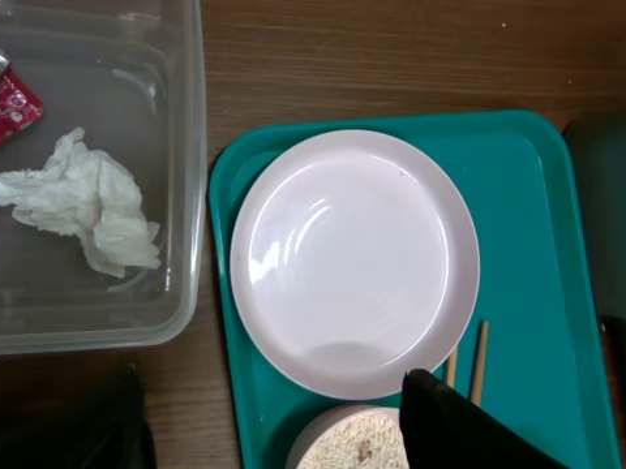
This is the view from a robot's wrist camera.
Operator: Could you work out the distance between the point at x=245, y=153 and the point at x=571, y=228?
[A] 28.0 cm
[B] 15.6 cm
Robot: [A]
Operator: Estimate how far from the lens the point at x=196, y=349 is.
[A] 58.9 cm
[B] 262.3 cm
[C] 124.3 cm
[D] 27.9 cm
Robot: [D]
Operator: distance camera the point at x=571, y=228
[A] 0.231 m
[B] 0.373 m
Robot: [B]
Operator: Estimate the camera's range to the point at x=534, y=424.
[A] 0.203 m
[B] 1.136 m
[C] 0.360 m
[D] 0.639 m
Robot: [C]
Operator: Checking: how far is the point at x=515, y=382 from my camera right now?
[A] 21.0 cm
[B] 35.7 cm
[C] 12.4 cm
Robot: [B]
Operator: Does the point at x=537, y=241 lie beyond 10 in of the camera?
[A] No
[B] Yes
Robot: [B]
